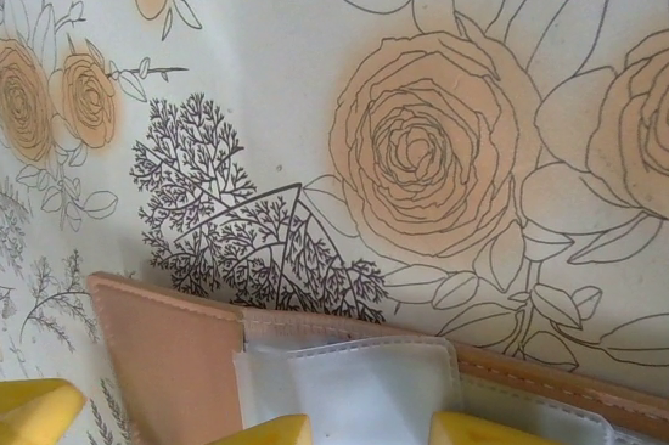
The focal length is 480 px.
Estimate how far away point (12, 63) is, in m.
0.152
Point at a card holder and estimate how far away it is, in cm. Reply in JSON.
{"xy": [172, 341], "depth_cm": 12.9}
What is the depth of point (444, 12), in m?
0.075
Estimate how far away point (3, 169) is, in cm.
17.6
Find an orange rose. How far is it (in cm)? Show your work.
Pixel: (20, 88)
Opposite edges: (10, 41), (33, 162)
Apparent span = sqrt((33 - 10)**2 + (162 - 41)**2) = 123 px
True span ~ 3.8 cm
Distance = focal length * true span / apparent span = 480 * 3.8 / 123 = 14.8 cm
